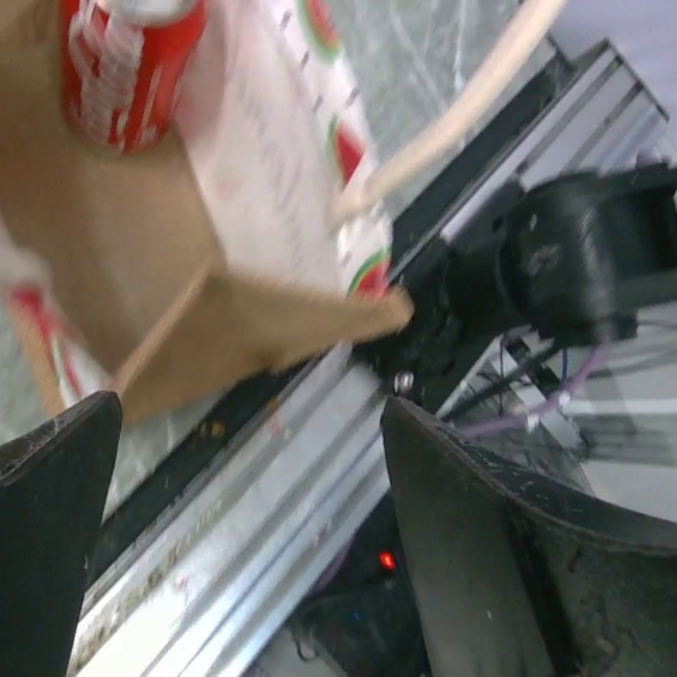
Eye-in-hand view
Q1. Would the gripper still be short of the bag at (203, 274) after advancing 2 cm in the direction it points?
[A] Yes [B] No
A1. [A] Yes

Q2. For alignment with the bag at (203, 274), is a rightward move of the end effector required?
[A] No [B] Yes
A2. [A] No

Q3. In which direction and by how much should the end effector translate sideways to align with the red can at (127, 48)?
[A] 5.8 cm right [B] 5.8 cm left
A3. [B] 5.8 cm left

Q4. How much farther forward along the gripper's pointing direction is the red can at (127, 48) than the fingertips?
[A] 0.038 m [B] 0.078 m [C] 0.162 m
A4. [C] 0.162 m

